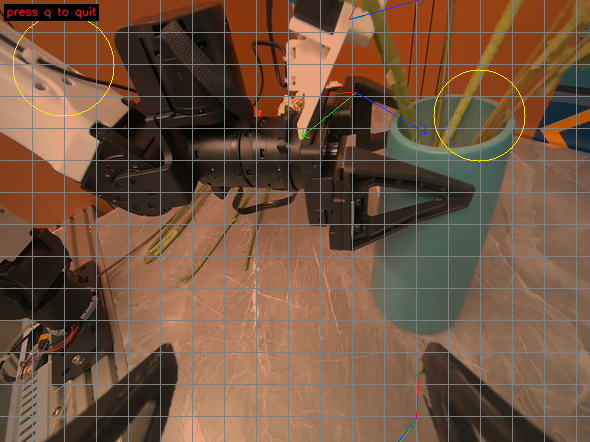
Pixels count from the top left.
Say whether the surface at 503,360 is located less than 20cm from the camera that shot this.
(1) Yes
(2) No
(2) No

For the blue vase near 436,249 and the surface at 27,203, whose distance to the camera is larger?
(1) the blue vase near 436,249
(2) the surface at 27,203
(2) the surface at 27,203

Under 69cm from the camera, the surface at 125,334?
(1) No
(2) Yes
(2) Yes

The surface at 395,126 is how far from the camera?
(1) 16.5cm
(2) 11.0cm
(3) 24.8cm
(1) 16.5cm

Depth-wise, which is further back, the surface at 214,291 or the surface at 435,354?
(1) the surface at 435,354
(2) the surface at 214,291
(2) the surface at 214,291

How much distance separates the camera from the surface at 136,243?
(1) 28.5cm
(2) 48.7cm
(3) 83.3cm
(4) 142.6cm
(2) 48.7cm

